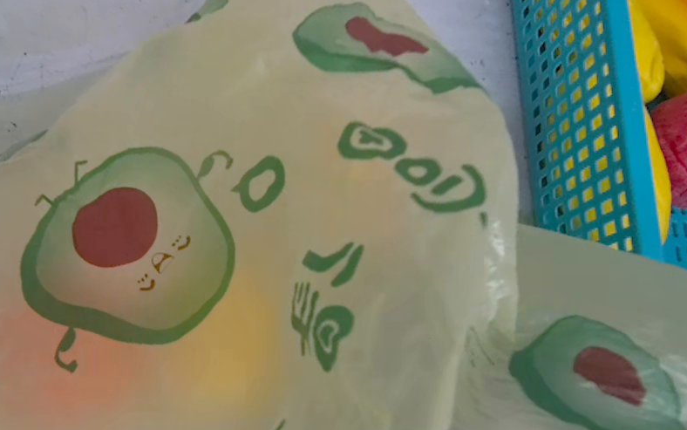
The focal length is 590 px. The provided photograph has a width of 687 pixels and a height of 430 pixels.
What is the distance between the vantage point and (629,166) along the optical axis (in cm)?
30.5

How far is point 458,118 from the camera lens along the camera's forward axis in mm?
157

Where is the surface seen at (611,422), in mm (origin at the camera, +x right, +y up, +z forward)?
(50, -38, 121)

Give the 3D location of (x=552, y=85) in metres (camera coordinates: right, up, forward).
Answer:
(0.118, 0.069, 0.396)

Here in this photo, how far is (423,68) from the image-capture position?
17.2 cm

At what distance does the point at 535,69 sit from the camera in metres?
0.412

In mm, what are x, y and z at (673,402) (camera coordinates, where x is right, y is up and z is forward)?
(64, -36, 129)

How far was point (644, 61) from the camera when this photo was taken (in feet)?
1.343

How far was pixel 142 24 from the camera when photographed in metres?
0.344

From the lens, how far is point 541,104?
15.97 inches

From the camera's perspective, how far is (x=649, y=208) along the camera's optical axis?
301 mm

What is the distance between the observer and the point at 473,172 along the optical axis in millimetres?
144
